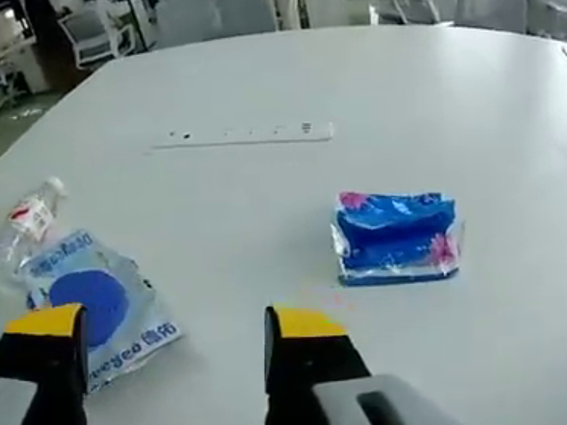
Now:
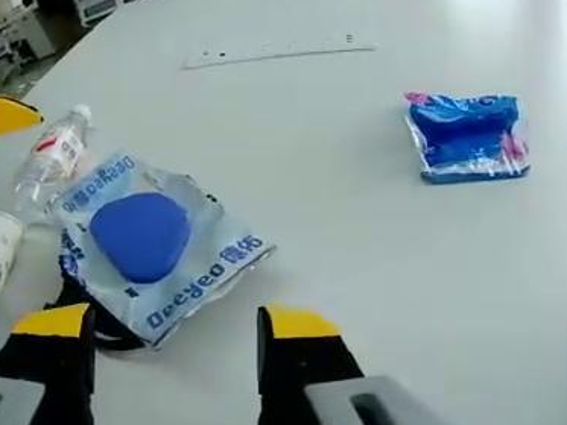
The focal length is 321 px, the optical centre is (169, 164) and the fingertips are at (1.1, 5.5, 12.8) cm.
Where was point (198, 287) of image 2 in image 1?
[120, 359]
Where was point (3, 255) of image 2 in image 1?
out of view
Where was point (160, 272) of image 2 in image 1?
[99, 339]
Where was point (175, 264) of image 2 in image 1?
[111, 335]
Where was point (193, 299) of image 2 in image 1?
[115, 368]
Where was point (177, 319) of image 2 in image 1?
[100, 382]
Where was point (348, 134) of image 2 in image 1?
[280, 233]
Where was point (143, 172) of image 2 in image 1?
[98, 250]
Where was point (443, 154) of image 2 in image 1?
[366, 256]
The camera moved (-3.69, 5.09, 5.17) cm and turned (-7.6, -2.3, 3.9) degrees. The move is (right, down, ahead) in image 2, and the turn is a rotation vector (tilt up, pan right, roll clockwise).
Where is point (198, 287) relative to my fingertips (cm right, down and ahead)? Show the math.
Same point in image 1: (120, 359)
Lens distortion: too large to triangulate
Estimated depth ≈ 18.1 cm
Right of the camera ≈ 1.7 cm
Down from the camera ≈ 7.4 cm
Offset = (right, down, depth) - fingertips = (1.7, 7.4, 18.1) - (1.1, 5.5, 12.8) = (0.6, 1.9, 5.3) cm
Between the fingers? no
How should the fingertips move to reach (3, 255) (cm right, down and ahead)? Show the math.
Same point in image 1: out of view, so can't triangulate
Estimated depth ≈ 29.2 cm
Right of the camera ≈ -17.3 cm
Down from the camera ≈ 9.6 cm
Offset = (right, down, depth) - fingertips = (-17.3, 9.6, 29.2) - (1.1, 5.5, 12.8) = (-18.4, 4.1, 16.4) cm
Between the fingers? no
